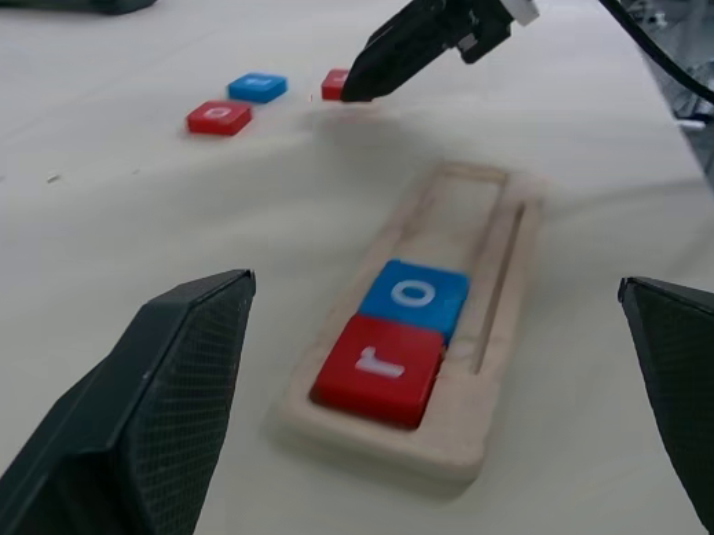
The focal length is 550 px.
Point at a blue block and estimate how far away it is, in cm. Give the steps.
Pixel: (417, 296)
Opposite edges: (374, 281), (460, 311)
Size in pixels = √((460 − 374)² + (311 − 281)²) = 91 px
Actual size ≈ 3.4 cm
Depth = focal length × actual size / size in pixels = 550 × 3.4 / 91 = 20.5 cm
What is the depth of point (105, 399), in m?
0.06
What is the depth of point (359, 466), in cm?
15.7
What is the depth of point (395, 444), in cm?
15.2
